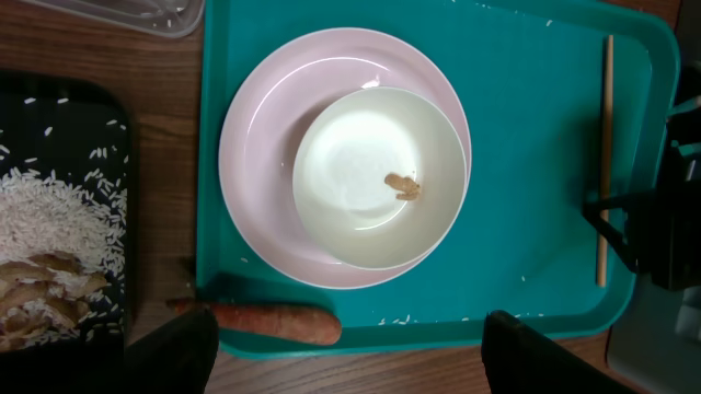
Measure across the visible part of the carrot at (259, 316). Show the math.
Actual size ≈ 12.3 cm
Edges: (168, 301), (341, 330)
Apparent size = √((341 - 168)² + (330 - 301)²) = 175 px
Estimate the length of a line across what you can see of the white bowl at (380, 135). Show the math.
Actual size ≈ 12.1 cm
Edges: (339, 258), (420, 96)
Apparent size = √((420 - 339)² + (258 - 96)²) = 181 px
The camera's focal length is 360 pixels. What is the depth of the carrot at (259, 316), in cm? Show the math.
Depth = focal length · actual size / apparent size = 360 · 12.3 / 175 = 25.3 cm
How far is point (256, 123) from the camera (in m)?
0.241
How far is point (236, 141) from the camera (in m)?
0.237
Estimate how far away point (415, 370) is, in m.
0.326
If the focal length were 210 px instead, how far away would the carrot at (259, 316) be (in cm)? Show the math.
Depth = focal length · actual size / apparent size = 210 · 12.3 / 175 = 14.8 cm
